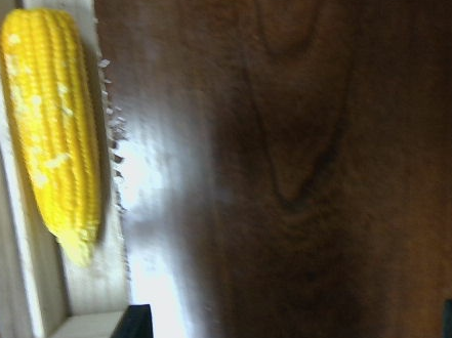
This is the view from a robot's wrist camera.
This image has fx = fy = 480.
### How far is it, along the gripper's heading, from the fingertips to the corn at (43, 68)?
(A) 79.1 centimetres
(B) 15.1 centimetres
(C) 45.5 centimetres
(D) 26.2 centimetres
(B)

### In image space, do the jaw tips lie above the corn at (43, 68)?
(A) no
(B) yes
(A)

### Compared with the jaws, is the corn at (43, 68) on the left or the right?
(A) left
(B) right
(A)

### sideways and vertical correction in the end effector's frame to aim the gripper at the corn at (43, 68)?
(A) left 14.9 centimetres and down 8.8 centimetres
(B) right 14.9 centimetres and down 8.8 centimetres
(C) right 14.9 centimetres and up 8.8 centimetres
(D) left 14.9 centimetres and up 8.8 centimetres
(D)

